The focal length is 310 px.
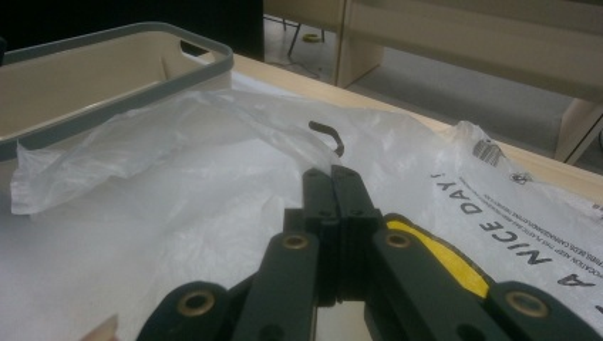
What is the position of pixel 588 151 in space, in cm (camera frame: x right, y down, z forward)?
(138.4, -9.4, 148.2)

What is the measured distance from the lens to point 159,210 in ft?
0.965

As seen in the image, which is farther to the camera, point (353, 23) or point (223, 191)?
point (353, 23)

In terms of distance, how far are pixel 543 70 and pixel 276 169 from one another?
4.704 ft

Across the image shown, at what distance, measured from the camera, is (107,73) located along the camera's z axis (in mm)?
432

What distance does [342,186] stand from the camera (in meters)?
0.094

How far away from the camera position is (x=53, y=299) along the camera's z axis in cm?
22.9

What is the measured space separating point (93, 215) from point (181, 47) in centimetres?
27.1

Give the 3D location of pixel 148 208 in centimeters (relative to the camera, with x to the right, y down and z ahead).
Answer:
(-14.7, 3.6, 29.7)

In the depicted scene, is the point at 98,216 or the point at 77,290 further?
the point at 98,216

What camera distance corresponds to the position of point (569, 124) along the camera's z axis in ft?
5.013

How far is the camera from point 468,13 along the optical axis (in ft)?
4.265

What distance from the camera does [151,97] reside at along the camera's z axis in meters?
0.299

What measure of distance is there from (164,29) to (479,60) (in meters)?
1.390

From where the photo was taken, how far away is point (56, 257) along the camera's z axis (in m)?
0.255

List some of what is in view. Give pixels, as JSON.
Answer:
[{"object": "bag", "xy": [178, 142]}]

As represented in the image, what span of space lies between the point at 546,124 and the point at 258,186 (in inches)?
78.97

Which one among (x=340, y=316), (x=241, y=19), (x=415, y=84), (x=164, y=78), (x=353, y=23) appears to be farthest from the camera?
(x=415, y=84)
